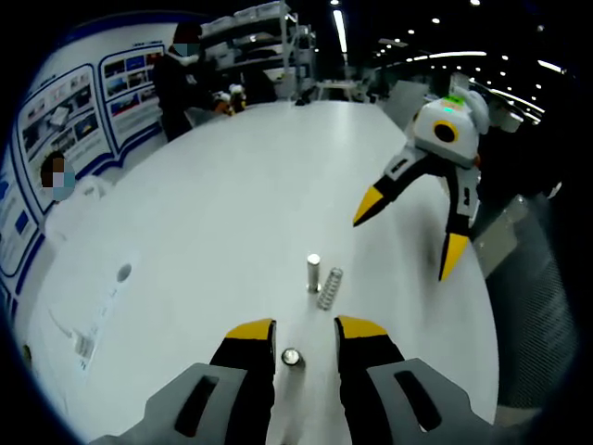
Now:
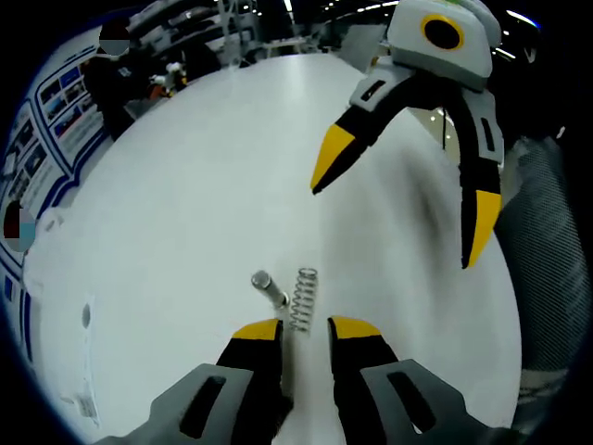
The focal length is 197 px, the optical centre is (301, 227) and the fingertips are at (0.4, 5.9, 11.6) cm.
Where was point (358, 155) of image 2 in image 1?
[383, 207]
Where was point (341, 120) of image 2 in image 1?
[376, 184]
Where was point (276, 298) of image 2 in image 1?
[314, 282]
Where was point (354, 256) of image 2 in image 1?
[369, 268]
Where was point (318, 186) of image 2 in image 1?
[357, 222]
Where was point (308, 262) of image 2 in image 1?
[337, 267]
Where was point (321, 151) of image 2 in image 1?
[362, 202]
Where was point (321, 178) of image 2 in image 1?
[360, 218]
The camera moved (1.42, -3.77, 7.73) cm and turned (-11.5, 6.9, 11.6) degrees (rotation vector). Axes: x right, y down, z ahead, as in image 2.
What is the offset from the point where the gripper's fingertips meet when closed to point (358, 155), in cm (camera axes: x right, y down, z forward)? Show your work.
In image 1: (383, 207)
Lens distortion: too large to triangulate
Depth by eye ≈ 12.6 cm
Right of the camera ≈ 4.0 cm
Down from the camera ≈ -5.0 cm
Offset = (right, down, depth) − fingertips = (4.0, -5.0, 12.6) − (0.4, 5.9, 11.6) = (3.6, -10.9, 1.0) cm
Between the fingers? no
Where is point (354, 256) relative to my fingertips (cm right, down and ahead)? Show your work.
In image 1: (369, 268)
Lens distortion: small
Without the rotation = (369, 268) rotated by (11.5, -6.9, -11.6) degrees = (345, 216)
Shift in y = 216 − 256 = -40 px
Pixels from centre = 216 − 227 = -11 px
Depth = (focal length × move down − pixels from centre × move ahead) ÷ shift = (197 × (-3.77) − (-11) × 7.73) ÷ (-40) = (-742.69 − (-85.03)) ÷ (-40) = -657.66 ÷ (-40) = 16.4 cm
Right of the camera ≈ 4.6 cm
Down from the camera ≈ 2.5 cm
Offset = (right, down, depth) − fingertips = (4.6, 2.5, 16.4) − (0.4, 5.9, 11.6) = (4.2, -3.4, 4.8) cm
Between the fingers? no
